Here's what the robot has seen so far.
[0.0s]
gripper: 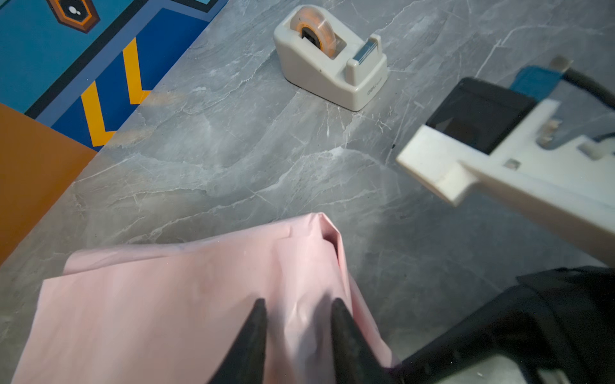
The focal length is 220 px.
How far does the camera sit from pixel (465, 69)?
Maybe 20 centimetres.
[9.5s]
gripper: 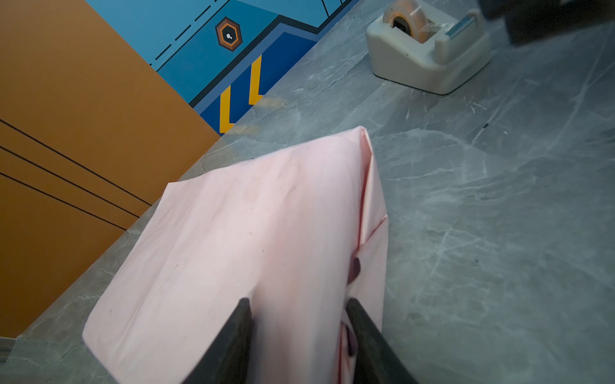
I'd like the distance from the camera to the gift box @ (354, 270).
Around 9 centimetres.
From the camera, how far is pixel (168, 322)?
12 centimetres, roughly.
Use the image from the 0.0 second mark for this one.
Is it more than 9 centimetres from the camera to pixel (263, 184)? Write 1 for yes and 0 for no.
1
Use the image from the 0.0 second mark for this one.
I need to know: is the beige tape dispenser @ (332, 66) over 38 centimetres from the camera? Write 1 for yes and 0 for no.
0
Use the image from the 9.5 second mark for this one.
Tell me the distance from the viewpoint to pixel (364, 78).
Roughly 29 centimetres from the viewpoint.
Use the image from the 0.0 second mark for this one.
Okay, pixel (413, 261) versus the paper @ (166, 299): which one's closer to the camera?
Closer: the paper @ (166, 299)
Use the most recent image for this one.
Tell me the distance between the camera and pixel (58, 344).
The depth is 33 centimetres.
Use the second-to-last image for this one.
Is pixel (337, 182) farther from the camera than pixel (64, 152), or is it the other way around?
The more distant is pixel (64, 152).
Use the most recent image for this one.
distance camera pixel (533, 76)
Maybe 17 centimetres.
